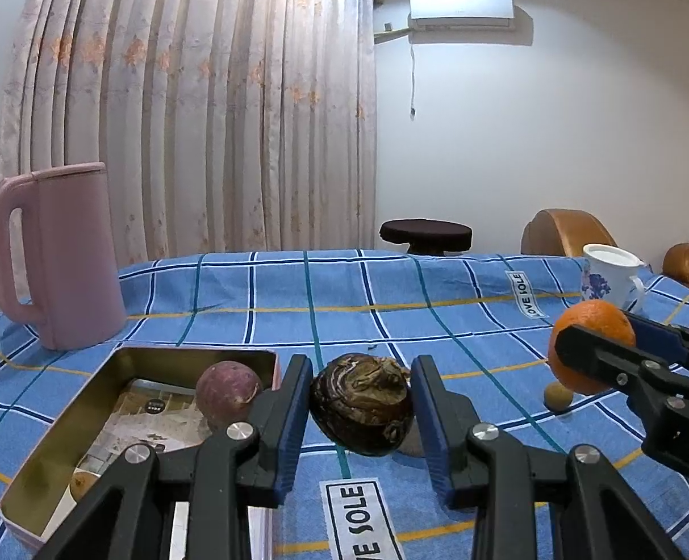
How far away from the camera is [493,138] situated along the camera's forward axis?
90.07 inches

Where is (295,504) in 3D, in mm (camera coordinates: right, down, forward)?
(-31, 134, 177)

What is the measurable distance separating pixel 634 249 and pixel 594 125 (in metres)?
0.997

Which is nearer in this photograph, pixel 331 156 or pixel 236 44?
pixel 236 44

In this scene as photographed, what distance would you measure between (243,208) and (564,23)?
2.692 metres

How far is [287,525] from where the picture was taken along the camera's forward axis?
16.2 cm

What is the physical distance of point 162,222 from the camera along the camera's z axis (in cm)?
112.8

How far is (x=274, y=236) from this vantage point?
66.72 inches

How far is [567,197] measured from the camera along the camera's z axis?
2.150 m

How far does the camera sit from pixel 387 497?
18.3 cm

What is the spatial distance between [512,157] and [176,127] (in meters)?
2.226

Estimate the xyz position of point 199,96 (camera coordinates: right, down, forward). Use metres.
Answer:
(-0.564, -0.696, 1.122)

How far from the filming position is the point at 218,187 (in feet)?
4.386

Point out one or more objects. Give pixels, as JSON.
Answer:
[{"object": "tin", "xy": [70, 429]}, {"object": "pink jug", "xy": [56, 253]}]

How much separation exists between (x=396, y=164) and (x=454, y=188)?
0.504 metres

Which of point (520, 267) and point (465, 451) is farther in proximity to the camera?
point (520, 267)

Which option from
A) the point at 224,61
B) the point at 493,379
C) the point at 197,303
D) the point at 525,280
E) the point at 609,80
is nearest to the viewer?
the point at 493,379

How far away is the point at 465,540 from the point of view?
5.72 inches
